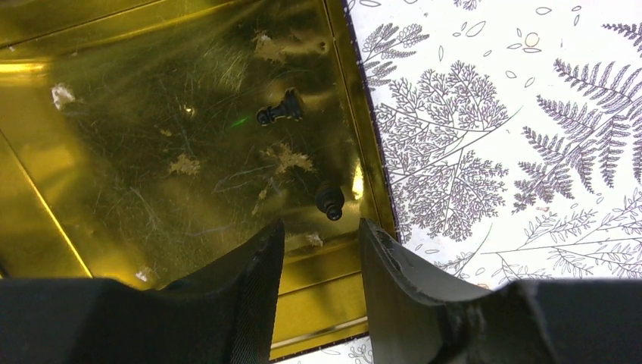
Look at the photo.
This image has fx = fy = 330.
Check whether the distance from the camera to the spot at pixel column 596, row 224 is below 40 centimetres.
Yes
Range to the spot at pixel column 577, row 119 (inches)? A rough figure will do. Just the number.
7
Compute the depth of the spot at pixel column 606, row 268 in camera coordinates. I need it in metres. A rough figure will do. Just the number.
0.22
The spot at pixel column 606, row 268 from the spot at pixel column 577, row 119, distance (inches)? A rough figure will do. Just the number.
4
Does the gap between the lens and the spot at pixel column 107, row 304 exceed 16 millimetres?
Yes
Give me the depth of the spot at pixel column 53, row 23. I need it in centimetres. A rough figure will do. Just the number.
15
